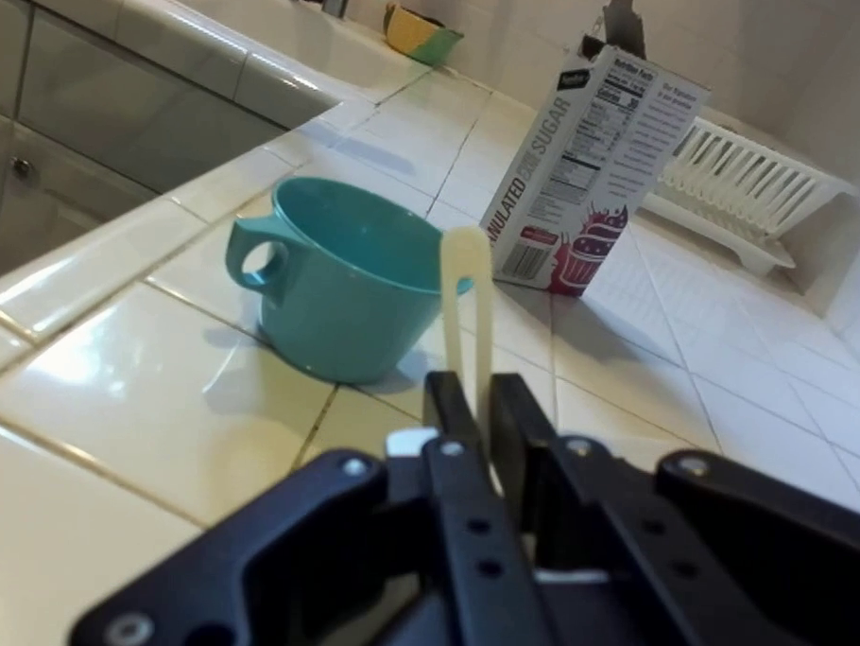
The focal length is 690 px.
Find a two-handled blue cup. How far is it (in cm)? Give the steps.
Position in the image: (352, 302)
Endpoints: (232, 229), (428, 327)
Span in the image = sqrt((428 - 232)^2 + (327 - 229)^2) = 219 px
True span: about 9.2 cm
Depth = focal length * true span / span in the image = 690 * 9.2 / 219 = 29.0 cm
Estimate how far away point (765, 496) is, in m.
0.111
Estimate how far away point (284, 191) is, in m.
0.306
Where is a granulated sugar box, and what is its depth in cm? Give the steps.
Position in the image: (587, 170)
Endpoints: (523, 286), (647, 62)
Span in the image = sqrt((647 - 523)^2 + (286 - 62)^2) = 256 px
True span: about 16.4 cm
Depth = focal length * true span / span in the image = 690 * 16.4 / 256 = 44.2 cm
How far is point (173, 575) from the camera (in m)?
0.094
